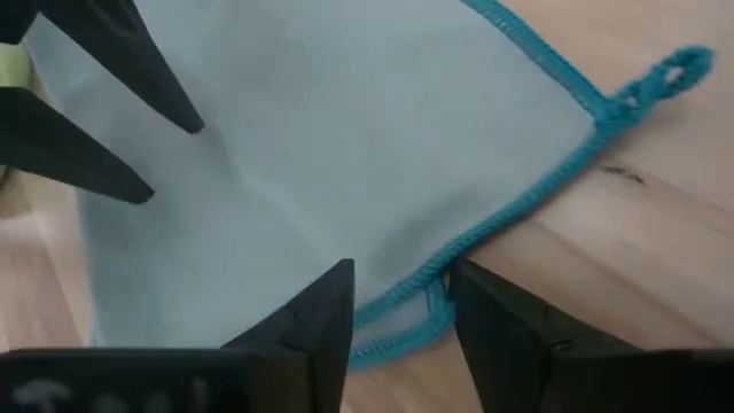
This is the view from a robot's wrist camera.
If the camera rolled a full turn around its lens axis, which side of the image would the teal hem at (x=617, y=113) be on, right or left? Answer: right
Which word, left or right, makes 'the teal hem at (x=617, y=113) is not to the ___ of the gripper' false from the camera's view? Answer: right
